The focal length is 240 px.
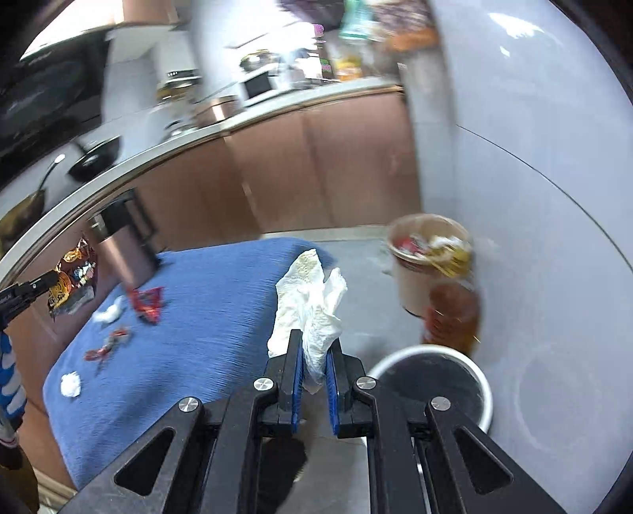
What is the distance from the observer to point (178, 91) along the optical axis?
1.18 meters

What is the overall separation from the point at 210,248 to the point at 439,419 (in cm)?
60.6

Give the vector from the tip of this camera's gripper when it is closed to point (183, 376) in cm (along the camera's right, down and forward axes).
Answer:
(-16.9, 9.7, 13.7)

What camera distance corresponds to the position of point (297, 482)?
0.46 meters

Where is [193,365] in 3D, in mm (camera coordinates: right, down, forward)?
(-157, 120, 279)

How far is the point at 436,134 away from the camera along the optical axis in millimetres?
661

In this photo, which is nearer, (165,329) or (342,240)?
(165,329)

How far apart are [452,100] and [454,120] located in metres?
0.07

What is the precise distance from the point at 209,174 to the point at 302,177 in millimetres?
462

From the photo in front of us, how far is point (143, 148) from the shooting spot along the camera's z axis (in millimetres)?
1107

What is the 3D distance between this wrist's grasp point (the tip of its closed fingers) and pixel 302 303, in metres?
0.02

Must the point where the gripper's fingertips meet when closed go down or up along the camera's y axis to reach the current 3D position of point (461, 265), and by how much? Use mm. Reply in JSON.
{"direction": "up", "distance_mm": 57}

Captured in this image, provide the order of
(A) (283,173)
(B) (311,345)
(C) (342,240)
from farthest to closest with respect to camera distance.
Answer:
(C) (342,240) → (A) (283,173) → (B) (311,345)

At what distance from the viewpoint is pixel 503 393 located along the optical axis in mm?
299

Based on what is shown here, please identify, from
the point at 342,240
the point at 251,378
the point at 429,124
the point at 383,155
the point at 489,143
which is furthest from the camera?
the point at 342,240

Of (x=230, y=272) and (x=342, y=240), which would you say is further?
(x=342, y=240)

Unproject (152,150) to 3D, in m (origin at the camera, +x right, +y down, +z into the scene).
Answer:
(-0.621, -0.485, 0.703)

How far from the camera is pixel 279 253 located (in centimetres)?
44.8

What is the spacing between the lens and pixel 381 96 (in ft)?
2.50

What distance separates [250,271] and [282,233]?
1.01m

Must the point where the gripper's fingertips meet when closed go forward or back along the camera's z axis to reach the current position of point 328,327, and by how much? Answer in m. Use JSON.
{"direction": "back", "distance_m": 0.025}

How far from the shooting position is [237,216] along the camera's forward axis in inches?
48.38

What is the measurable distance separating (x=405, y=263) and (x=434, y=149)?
44.6 cm

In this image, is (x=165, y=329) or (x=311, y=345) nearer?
(x=311, y=345)

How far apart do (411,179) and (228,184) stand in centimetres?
90.0

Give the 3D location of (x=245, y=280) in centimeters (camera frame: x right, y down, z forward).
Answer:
(-11.4, 0.9, 40.7)

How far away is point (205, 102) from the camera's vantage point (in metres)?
1.42
